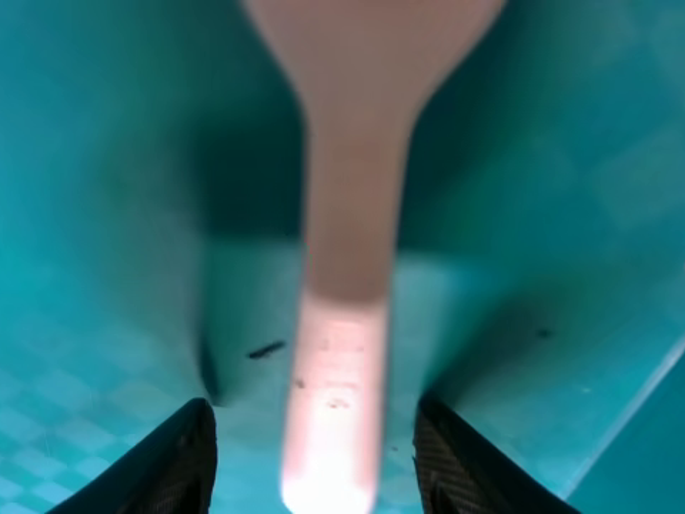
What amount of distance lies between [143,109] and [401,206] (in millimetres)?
39

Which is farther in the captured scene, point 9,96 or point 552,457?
point 552,457

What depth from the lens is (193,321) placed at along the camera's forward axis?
87 mm

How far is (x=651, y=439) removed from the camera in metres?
0.092

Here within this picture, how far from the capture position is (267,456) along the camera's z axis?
0.112 m

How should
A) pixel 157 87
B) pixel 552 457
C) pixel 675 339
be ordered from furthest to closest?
pixel 552 457 > pixel 675 339 > pixel 157 87

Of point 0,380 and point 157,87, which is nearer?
point 157,87

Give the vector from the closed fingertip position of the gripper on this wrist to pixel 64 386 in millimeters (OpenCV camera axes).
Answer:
(-57, -5, 7)

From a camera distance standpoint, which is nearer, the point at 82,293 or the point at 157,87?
the point at 157,87

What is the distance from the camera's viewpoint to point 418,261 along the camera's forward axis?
0.247 ft

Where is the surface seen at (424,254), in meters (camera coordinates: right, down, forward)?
(0.013, 0.000, 0.074)

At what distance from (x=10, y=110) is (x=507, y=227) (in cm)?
7.5

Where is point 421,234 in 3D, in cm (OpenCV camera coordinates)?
(1.2, -0.3, 7.2)

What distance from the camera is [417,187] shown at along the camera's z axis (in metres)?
0.068

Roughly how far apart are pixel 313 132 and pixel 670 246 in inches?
2.17

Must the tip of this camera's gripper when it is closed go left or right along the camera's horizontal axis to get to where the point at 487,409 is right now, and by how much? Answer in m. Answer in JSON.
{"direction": "right", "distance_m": 0.035}

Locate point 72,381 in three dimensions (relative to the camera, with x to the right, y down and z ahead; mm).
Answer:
(-61, 28, 100)

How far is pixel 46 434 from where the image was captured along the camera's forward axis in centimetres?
11.4

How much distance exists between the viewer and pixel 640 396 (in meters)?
0.091

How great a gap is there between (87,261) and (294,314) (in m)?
0.038

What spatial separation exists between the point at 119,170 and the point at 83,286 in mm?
27

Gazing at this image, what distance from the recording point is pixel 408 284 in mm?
78

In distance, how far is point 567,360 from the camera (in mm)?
86

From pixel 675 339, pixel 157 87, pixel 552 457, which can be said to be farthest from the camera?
pixel 552 457

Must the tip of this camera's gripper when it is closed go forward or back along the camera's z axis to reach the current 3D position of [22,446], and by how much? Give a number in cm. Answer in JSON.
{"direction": "forward", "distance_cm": 2.3}

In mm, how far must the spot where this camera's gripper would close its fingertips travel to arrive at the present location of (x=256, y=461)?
30
